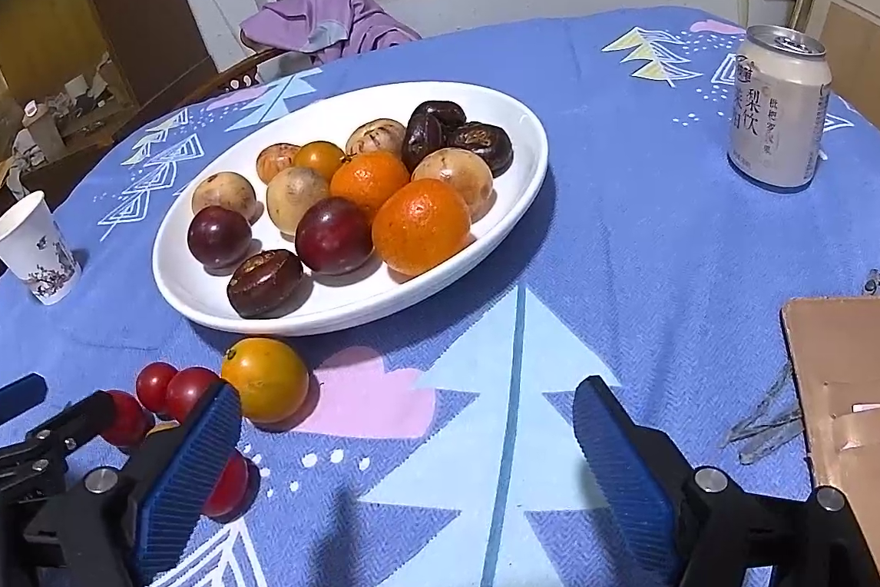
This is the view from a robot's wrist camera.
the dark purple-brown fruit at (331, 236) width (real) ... 3.9 cm
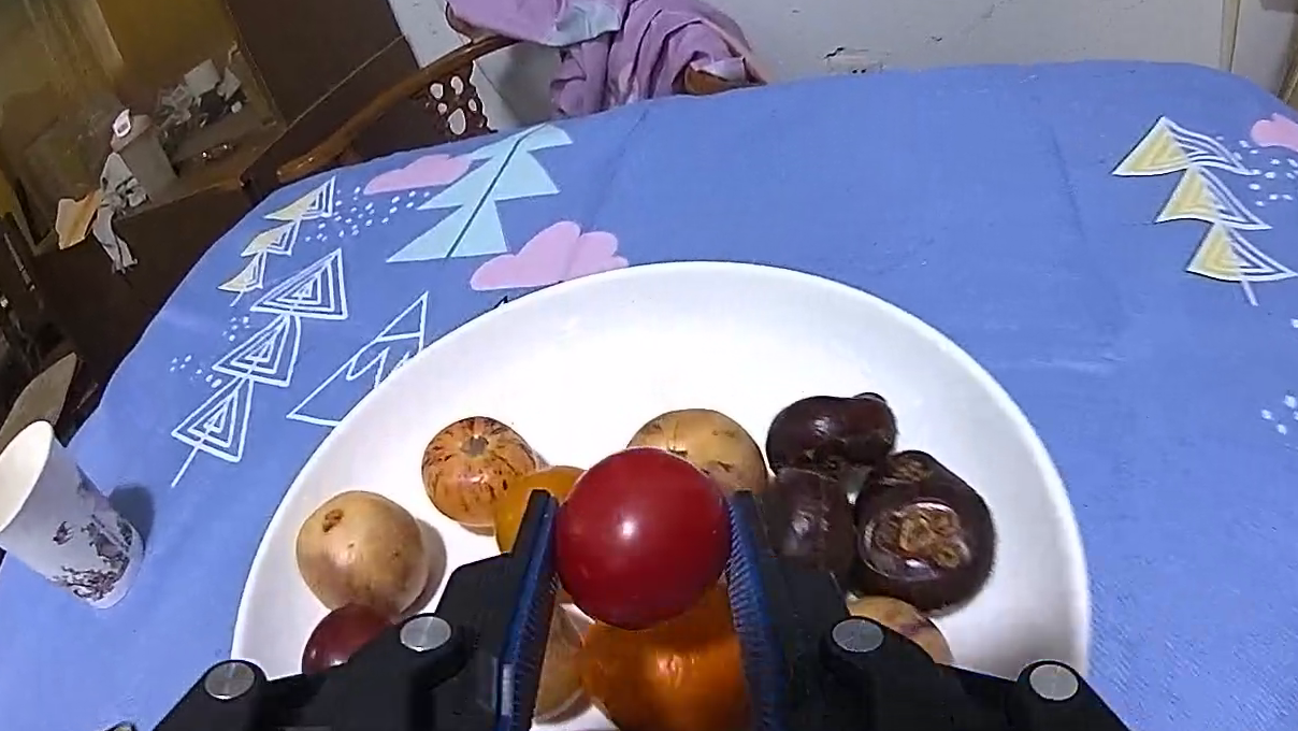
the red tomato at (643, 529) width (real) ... 3.1 cm
